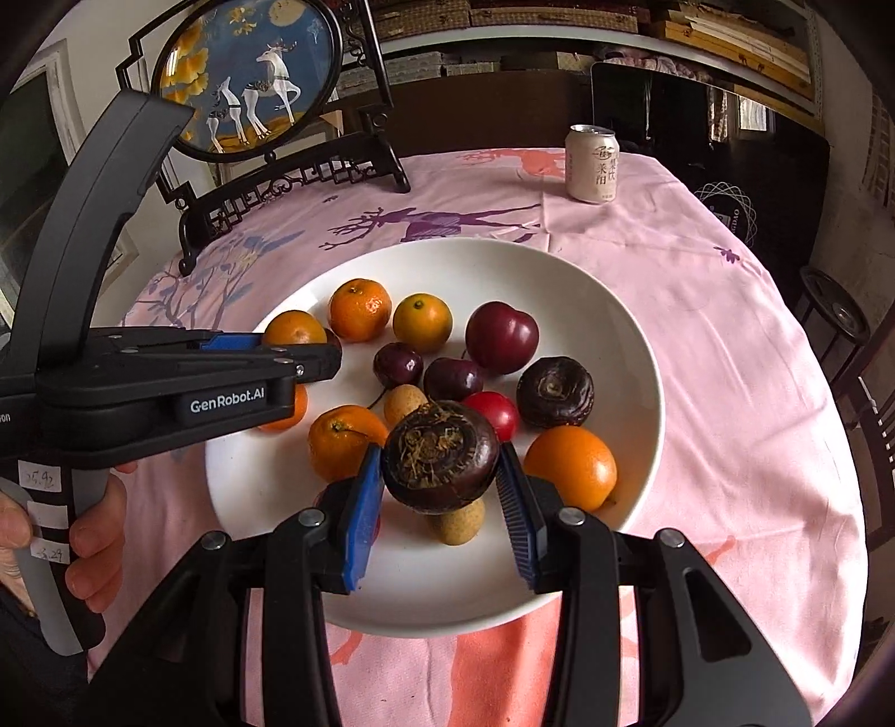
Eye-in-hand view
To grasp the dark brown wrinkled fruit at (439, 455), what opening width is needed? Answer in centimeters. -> Around 4 cm, I'd say.
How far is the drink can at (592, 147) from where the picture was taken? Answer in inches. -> I'd say 12 in.
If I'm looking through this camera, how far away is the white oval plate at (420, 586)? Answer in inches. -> The camera is 5 in from the white oval plate at (420, 586).
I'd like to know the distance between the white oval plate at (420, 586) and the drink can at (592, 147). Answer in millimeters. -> Roughly 412 mm in a straight line.
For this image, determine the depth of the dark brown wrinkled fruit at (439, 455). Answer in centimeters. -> I'd say 11 cm.
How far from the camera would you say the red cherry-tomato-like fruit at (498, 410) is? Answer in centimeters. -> I'd say 15 cm.
